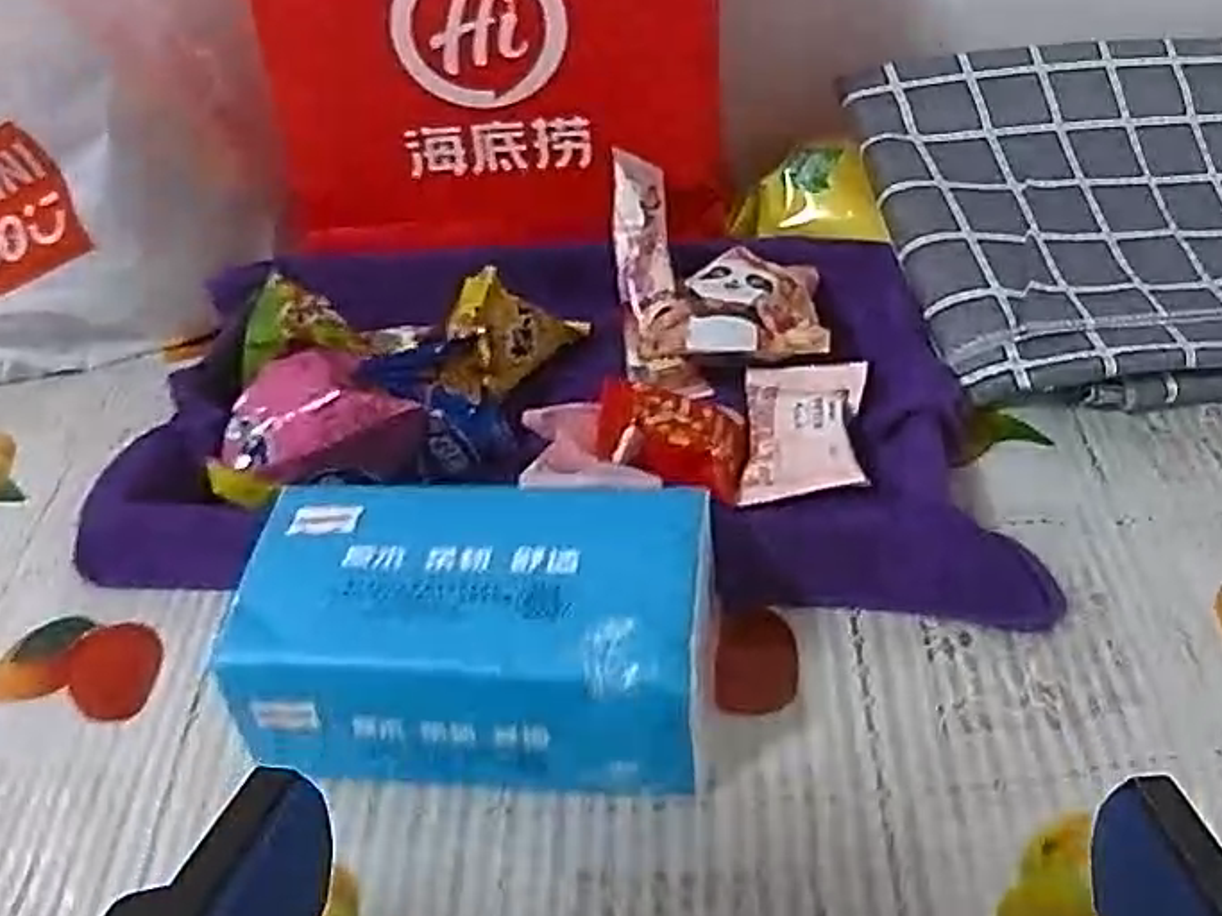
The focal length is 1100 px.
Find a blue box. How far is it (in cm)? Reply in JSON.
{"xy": [426, 632], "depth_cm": 32.0}
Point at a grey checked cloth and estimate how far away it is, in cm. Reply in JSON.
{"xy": [1113, 220], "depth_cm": 53.5}
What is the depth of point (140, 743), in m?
0.36
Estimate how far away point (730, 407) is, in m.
0.48
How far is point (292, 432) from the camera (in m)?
0.41
